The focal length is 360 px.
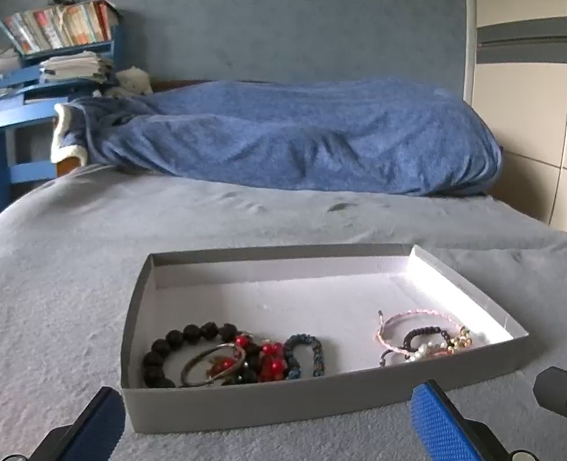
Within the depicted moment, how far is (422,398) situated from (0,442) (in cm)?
22.4

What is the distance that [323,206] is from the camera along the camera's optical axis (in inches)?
27.64

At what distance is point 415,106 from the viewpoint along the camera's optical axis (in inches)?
42.58

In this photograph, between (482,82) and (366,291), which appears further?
(482,82)

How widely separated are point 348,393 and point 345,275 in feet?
0.66

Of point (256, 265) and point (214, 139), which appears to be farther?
point (214, 139)

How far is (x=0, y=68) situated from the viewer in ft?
3.96

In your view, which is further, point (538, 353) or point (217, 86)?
point (217, 86)

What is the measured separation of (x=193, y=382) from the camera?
20.7 centimetres

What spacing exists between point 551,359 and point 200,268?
354 mm

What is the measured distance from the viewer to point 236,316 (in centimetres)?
29.5

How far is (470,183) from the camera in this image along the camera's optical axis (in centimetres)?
99.0

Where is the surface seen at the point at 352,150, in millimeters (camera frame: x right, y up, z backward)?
(206, 246, -1051)

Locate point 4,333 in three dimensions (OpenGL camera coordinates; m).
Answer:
(-0.239, -0.077, -0.227)

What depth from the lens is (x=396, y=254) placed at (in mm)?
391

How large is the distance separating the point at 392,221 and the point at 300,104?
67.3 centimetres

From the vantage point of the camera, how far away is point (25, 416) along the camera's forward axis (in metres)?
0.16

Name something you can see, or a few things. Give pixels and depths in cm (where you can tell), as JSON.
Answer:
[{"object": "metal ring", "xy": [211, 364]}, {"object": "pink cord bracelet", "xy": [420, 320]}, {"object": "shallow grey cardboard box", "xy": [269, 407], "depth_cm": 17.6}, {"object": "rumpled blue blanket", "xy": [298, 137], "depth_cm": 101.0}, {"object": "black bead bracelet", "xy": [173, 343]}, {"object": "dark blue braided bracelet", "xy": [307, 352]}]
